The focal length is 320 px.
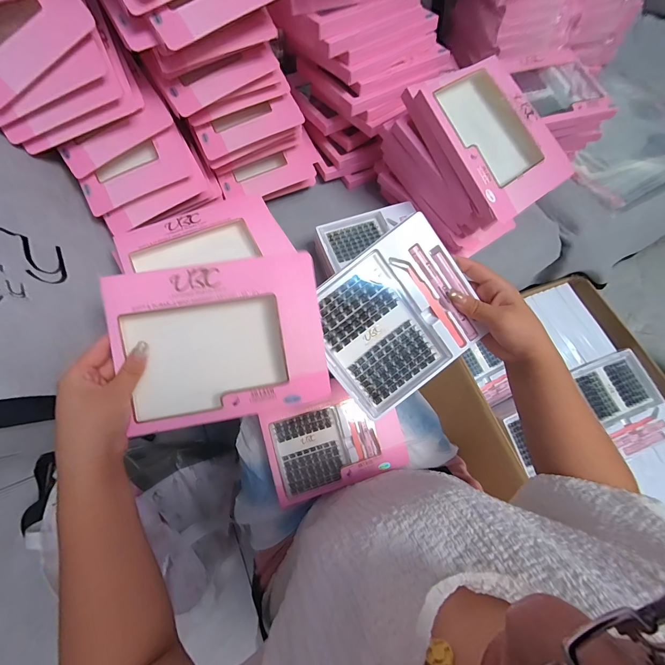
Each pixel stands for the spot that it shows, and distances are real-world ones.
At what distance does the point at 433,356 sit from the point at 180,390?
0.913ft

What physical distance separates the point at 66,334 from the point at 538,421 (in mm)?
539

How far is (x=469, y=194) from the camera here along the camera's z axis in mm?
449

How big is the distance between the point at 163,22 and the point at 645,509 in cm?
69.9

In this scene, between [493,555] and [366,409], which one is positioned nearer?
[493,555]

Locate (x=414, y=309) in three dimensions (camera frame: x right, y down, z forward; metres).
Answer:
(0.089, -0.026, 0.347)

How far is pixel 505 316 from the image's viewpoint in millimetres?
324

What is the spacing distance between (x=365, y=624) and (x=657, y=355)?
131.5 centimetres

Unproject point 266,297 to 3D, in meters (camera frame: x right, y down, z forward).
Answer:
(-0.067, -0.036, 0.323)

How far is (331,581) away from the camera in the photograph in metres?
0.250

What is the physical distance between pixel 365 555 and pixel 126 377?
10.42 inches

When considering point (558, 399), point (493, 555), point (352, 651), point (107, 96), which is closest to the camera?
point (352, 651)

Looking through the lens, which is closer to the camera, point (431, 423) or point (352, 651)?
point (352, 651)

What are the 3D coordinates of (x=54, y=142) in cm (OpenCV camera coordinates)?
(-37.3, -25.5, 42.7)

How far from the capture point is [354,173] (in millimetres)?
607

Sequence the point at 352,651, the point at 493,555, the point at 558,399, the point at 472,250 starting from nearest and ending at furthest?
the point at 352,651, the point at 493,555, the point at 558,399, the point at 472,250

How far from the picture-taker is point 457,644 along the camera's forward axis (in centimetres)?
18.6

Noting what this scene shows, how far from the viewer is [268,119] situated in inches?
19.40

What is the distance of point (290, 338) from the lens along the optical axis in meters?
0.328

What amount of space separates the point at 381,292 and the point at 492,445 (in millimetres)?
418

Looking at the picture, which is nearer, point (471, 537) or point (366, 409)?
point (471, 537)

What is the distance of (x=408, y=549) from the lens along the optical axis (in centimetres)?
25.9

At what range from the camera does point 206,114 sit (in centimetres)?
47.7
